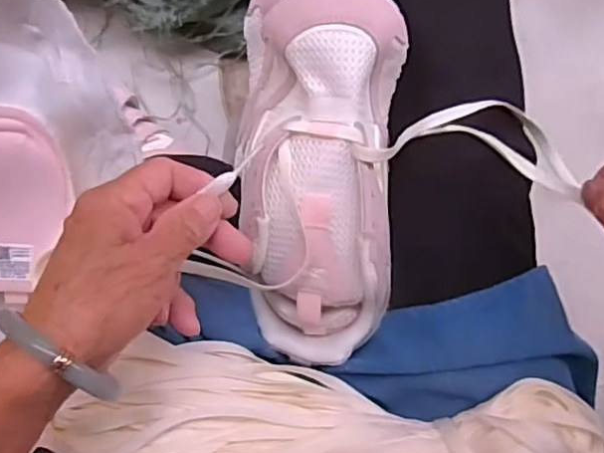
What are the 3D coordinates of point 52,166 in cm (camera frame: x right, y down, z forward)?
(-15.8, -3.7, 37.6)

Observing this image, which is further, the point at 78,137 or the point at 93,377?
the point at 78,137

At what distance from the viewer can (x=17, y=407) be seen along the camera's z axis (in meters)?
0.238

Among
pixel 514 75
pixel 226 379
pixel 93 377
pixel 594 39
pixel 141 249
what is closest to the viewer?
pixel 93 377

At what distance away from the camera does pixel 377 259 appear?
0.381m

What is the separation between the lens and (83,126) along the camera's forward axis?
0.361 metres

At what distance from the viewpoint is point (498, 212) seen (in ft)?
1.377

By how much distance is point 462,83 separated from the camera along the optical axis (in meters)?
0.461

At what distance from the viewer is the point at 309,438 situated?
0.346 metres

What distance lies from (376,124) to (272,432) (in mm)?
201

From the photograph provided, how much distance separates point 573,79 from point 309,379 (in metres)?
0.541

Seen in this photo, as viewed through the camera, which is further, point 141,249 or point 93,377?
point 141,249

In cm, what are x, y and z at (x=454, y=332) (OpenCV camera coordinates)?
(8.9, 6.4, 37.3)

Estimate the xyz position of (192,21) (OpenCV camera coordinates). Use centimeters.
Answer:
(-11.9, -21.4, 66.3)

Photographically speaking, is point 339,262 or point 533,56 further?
point 533,56

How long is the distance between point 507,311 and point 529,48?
48.4cm

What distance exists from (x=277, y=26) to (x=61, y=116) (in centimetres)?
14.1

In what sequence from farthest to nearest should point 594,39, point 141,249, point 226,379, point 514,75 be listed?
point 594,39 > point 514,75 > point 226,379 > point 141,249

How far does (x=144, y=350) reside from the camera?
362mm

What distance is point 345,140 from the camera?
0.369 meters

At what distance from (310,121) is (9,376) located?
0.223m

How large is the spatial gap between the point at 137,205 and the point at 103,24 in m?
0.534

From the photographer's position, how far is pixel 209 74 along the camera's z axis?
0.712 meters
